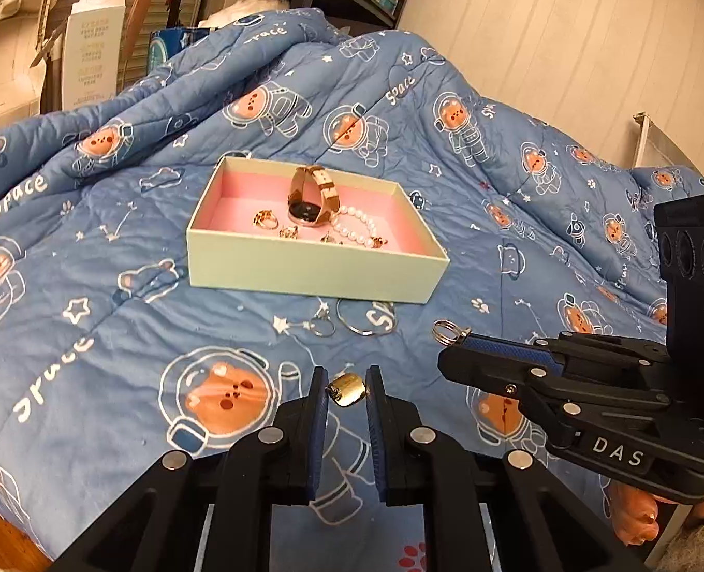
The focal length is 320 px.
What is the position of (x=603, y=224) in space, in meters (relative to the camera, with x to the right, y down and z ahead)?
(0.541, -0.136, 0.516)

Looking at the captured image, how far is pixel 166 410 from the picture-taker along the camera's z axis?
138 mm

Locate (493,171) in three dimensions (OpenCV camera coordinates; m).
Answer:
(0.255, -0.207, 0.506)

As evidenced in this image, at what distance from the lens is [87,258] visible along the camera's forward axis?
18.8cm

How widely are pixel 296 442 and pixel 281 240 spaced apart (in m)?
0.151

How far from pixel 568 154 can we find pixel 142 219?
770 millimetres

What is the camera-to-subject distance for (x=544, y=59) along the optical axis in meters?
0.896

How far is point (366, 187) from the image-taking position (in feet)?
1.144

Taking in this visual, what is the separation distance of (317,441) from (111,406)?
12.8 cm

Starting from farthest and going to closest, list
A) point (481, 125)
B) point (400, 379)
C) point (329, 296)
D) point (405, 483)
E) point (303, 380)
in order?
point (481, 125) → point (329, 296) → point (400, 379) → point (303, 380) → point (405, 483)

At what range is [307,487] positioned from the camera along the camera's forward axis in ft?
0.213

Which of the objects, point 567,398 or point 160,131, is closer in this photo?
point 567,398

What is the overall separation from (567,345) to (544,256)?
0.324m

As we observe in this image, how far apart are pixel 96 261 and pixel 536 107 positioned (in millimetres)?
1506

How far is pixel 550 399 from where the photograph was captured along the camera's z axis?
9.9 centimetres

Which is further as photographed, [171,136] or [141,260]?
[171,136]

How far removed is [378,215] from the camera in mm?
375

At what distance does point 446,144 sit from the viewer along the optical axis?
19.00 inches

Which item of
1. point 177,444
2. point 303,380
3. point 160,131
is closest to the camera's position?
point 177,444

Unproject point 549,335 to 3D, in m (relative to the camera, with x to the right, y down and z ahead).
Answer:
(0.222, 0.055, 0.305)

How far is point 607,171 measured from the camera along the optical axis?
1.705ft

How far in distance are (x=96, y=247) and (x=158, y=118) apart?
192mm

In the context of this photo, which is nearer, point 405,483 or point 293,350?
point 405,483
